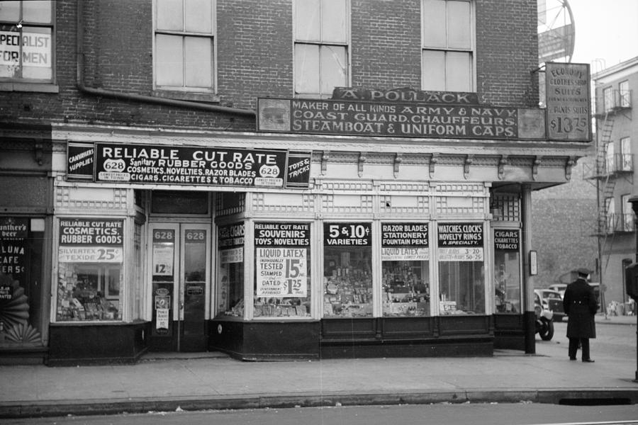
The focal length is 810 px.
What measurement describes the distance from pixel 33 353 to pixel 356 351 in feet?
19.7

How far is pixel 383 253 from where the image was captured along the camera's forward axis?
16281mm

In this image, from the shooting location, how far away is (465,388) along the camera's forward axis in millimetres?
12008

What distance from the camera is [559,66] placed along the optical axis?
17.0m

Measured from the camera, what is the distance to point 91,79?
15.1 m

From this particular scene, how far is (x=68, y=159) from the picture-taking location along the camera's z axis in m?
14.6

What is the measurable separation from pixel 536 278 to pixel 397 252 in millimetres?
45530

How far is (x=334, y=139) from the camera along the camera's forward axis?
15.8 metres

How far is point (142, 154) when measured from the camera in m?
15.0

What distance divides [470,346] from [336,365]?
325 cm

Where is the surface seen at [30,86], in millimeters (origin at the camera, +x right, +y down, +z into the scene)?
(-5286, -2303, 14805)

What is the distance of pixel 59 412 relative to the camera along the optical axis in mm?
10172

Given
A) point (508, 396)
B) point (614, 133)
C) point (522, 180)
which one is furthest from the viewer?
point (614, 133)

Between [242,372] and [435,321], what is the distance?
4620 mm

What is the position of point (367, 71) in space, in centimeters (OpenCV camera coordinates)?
(100, -291, 1664)

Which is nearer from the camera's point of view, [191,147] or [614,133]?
[191,147]

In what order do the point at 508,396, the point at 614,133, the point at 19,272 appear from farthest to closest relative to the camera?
the point at 614,133
the point at 19,272
the point at 508,396

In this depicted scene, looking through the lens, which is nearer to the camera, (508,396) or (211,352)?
(508,396)

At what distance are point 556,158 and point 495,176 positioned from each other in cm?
145

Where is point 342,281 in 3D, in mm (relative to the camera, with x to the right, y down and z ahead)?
(460, 1379, 16141)

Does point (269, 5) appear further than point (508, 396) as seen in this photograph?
Yes

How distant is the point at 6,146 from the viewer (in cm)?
1430

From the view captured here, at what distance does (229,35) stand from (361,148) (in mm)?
3438
